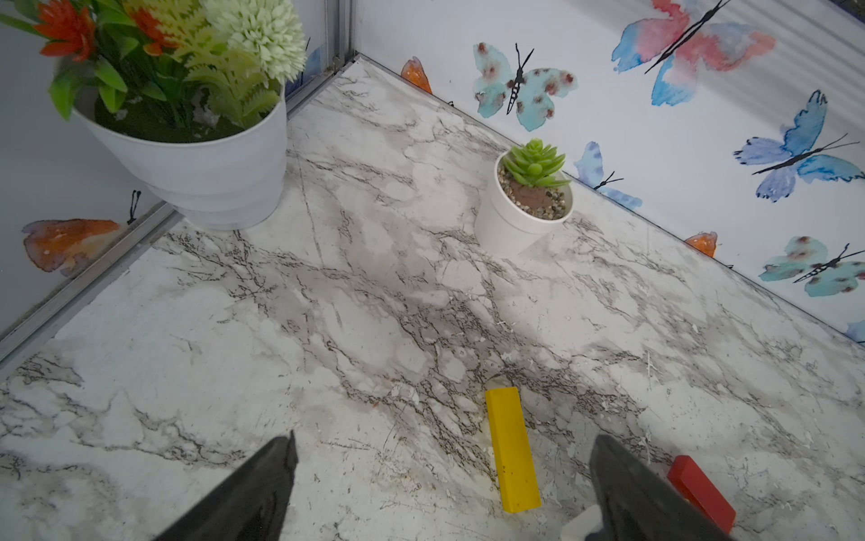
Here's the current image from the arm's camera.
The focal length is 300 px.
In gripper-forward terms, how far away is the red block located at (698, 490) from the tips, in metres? 0.11 metres
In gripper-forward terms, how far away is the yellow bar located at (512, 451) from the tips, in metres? 0.11 metres
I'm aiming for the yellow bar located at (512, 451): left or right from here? Right
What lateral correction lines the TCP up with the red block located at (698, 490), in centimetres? Right: 26 centimetres
